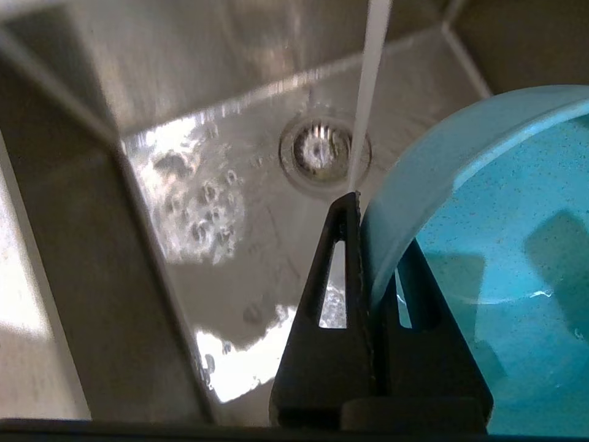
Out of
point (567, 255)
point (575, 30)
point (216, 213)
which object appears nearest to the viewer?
point (567, 255)

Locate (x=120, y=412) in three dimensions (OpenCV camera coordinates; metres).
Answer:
(-0.116, 0.128, 0.271)

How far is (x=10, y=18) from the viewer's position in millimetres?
320

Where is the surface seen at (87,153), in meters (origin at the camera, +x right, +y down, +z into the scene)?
(-0.206, -0.067, 0.409)

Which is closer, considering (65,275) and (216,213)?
(65,275)

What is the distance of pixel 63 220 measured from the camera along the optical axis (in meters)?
0.310

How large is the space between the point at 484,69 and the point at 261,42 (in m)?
0.278

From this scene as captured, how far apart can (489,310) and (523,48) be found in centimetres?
36.9

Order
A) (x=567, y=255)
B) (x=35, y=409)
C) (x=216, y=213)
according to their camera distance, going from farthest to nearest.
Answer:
(x=216, y=213) → (x=35, y=409) → (x=567, y=255)

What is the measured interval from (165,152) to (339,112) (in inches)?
8.59

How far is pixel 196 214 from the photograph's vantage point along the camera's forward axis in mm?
474

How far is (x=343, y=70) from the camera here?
505 mm

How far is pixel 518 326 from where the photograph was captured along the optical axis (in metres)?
0.157

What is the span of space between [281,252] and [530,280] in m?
0.325

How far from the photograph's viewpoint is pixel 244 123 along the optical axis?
0.496 meters

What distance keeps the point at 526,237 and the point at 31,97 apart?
1.255 feet

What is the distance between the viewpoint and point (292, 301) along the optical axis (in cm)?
44.6

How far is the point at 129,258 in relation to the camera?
398mm

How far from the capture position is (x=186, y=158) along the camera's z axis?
48.7 cm

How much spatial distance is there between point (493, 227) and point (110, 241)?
33.2 cm

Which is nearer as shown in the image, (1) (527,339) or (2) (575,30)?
(1) (527,339)

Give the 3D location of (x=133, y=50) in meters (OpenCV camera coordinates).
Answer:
(-0.149, -0.159, 0.380)

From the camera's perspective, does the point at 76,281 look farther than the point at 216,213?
No
